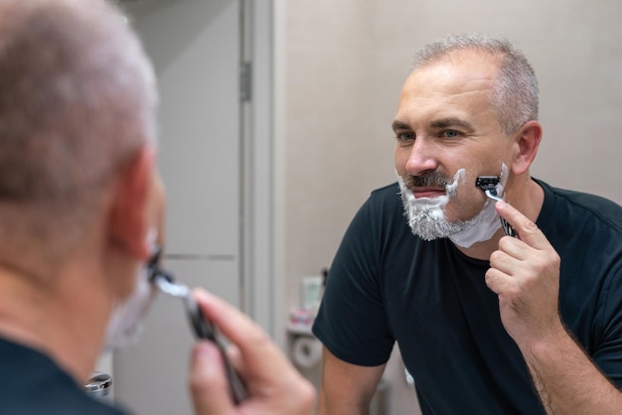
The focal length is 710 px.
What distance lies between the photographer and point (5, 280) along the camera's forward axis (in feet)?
1.59

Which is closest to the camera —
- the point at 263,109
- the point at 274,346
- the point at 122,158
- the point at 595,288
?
the point at 122,158

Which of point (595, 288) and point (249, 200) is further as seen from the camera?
point (249, 200)

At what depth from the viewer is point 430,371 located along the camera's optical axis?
4.11 feet

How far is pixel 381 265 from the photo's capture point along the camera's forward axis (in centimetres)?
132

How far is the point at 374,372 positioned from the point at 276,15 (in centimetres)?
110

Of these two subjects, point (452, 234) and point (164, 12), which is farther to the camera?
point (164, 12)

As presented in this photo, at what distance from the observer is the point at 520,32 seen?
81.0 inches

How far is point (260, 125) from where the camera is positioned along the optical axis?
80.0 inches

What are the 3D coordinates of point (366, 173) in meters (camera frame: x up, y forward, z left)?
(0.11, 2.31, -0.18)

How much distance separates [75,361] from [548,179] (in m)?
1.76

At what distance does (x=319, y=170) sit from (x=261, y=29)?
0.45 meters

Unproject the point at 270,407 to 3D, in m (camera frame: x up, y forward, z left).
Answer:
(-0.17, 0.59, 0.03)

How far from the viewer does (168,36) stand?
2160 mm

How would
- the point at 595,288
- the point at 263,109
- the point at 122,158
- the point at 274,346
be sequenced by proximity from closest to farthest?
the point at 122,158, the point at 274,346, the point at 595,288, the point at 263,109

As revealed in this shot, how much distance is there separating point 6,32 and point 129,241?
17 centimetres

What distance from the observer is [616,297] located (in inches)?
43.2

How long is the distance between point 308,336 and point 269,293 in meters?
0.17

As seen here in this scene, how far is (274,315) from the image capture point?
2080 mm

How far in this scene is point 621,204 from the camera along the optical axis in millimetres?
1974

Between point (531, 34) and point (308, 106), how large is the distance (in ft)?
2.22

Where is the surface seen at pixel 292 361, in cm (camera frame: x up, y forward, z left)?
(-47, 213, 6)

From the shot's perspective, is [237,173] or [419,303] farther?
[237,173]
